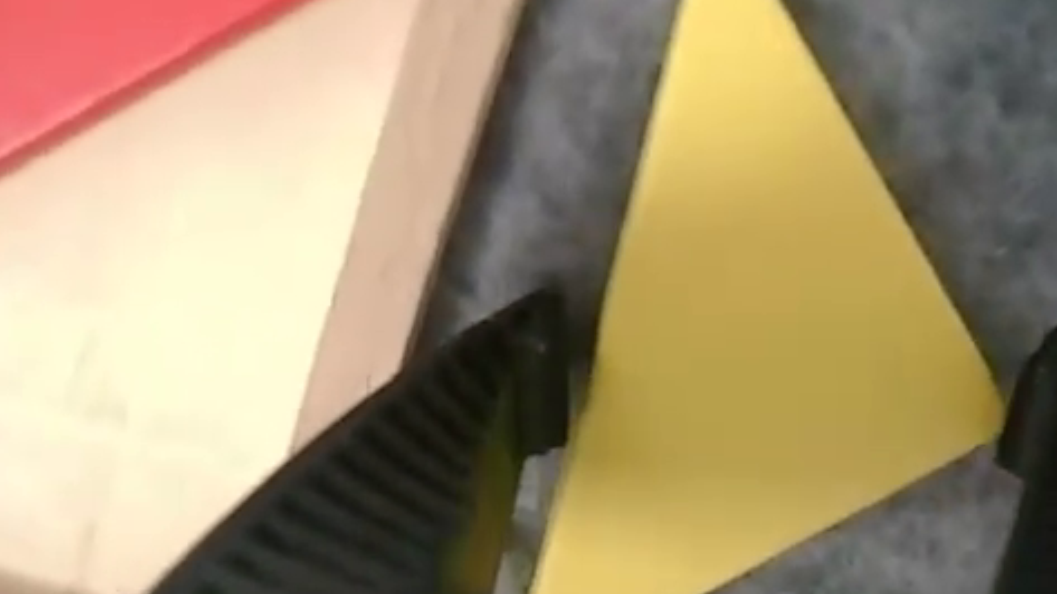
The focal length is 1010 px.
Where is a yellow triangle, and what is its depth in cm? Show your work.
Location: (792, 369)
Endpoints: (609, 291), (993, 387)
Span in pixels = √((993 - 609)² + (387 - 291)²) = 396 px
Actual span ≈ 4.6 cm
Depth = focal length × actual span / span in pixels = 1010 × 4.6 / 396 = 11.7 cm
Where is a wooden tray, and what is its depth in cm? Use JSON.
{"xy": [137, 318], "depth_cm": 12.2}
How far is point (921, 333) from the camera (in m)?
0.118
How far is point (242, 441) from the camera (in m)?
0.125
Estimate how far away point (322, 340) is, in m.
0.116
